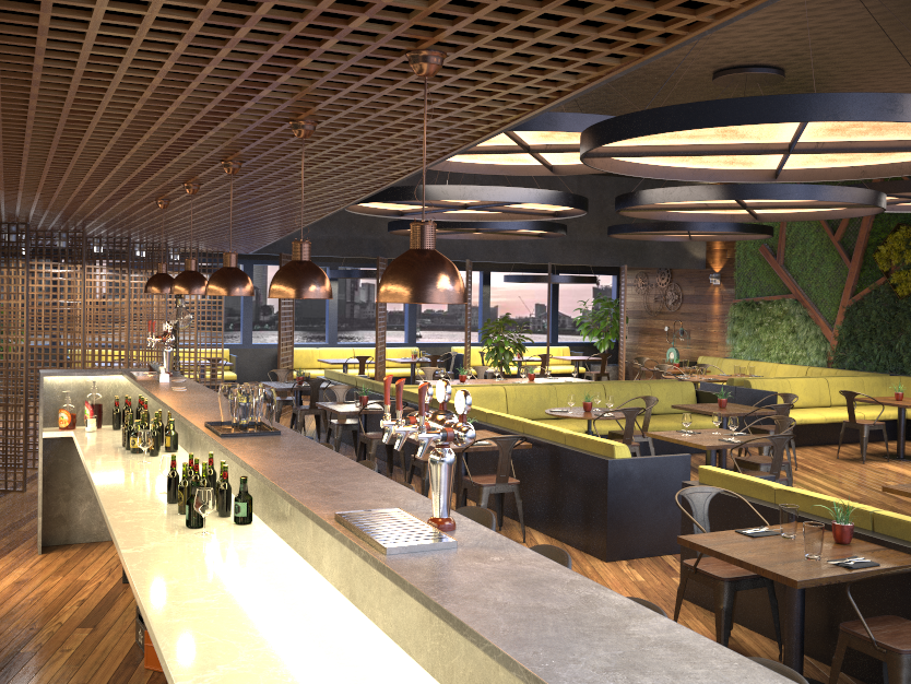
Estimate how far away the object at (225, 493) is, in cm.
477.9
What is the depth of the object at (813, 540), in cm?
485.3
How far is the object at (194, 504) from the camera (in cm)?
454.7
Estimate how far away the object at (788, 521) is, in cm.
527.7
